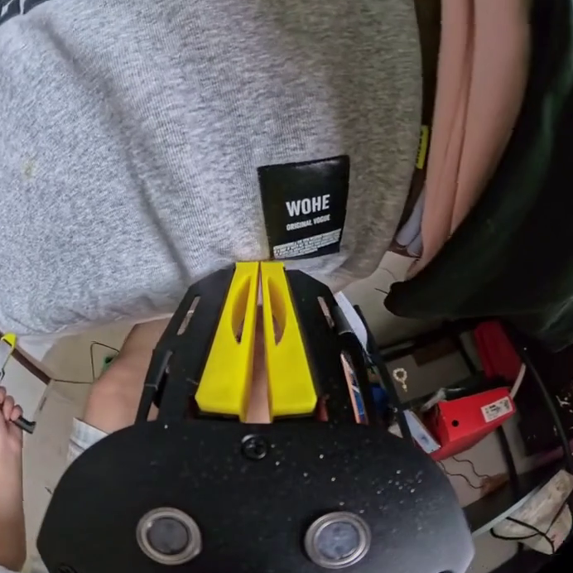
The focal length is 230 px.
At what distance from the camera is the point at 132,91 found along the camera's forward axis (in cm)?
6.8

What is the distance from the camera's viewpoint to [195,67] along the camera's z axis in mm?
69

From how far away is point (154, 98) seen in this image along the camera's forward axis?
0.074 m

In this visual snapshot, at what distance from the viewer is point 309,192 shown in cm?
13.6

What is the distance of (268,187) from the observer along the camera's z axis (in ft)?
0.415

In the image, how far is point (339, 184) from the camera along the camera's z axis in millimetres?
137

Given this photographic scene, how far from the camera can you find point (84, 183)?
3.70 inches

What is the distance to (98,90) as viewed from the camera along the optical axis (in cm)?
6.1

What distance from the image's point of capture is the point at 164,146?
9.2 cm
